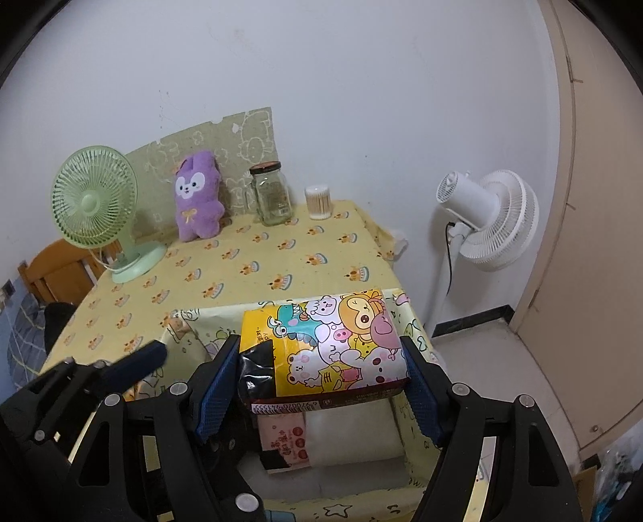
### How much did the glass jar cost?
Can't tell from the photo.

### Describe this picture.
A black robotic gripper holds a colourful cartoon-printed pack over a table with a yellow patterned cloth, with two fans, a purple plush toy, a glass jar and a tub of cotton swabs in the background.

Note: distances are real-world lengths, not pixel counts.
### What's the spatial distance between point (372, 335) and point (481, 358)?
~46.4 inches.

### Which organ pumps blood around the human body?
The heart.

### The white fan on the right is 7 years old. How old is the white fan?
The white fan is 7 years old.

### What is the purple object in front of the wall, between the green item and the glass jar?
A plush toy.

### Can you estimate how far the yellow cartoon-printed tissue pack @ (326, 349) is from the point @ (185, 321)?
~5.8 inches.

